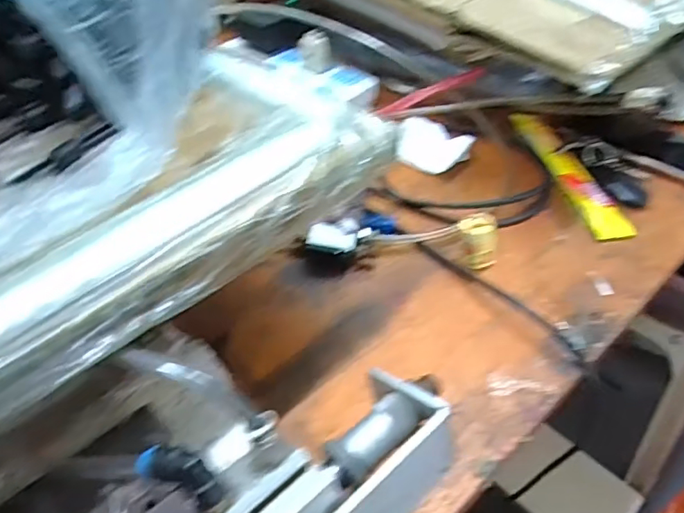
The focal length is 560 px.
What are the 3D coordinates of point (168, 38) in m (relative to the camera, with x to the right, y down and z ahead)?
(-0.092, -0.115, 0.295)

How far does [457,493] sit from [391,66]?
0.494 m

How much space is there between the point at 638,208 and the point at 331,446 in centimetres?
40.2

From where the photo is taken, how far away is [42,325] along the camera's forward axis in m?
0.222

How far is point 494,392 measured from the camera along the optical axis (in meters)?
0.373

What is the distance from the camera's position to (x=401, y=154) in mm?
552

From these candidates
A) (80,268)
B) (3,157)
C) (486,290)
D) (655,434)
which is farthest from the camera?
(655,434)

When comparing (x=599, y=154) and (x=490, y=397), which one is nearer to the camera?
(x=490, y=397)

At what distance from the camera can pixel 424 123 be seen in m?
0.577

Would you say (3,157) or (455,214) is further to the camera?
(455,214)

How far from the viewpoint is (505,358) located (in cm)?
39.3

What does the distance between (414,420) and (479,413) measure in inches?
3.99

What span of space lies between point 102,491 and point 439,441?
0.164m

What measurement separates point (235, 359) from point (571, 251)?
0.958 ft

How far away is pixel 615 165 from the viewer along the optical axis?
0.563 metres

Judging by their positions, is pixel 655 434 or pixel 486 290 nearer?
pixel 486 290

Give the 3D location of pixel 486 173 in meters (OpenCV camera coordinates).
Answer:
(0.142, -0.082, 0.548)

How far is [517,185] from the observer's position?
533 millimetres

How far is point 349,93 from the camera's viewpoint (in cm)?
62.1

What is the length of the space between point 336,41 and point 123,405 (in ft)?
1.647

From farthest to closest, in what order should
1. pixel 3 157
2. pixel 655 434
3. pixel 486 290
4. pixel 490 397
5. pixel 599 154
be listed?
1. pixel 655 434
2. pixel 599 154
3. pixel 486 290
4. pixel 490 397
5. pixel 3 157

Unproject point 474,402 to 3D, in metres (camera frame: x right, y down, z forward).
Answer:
(0.088, 0.097, 0.369)

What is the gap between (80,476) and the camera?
0.883 ft
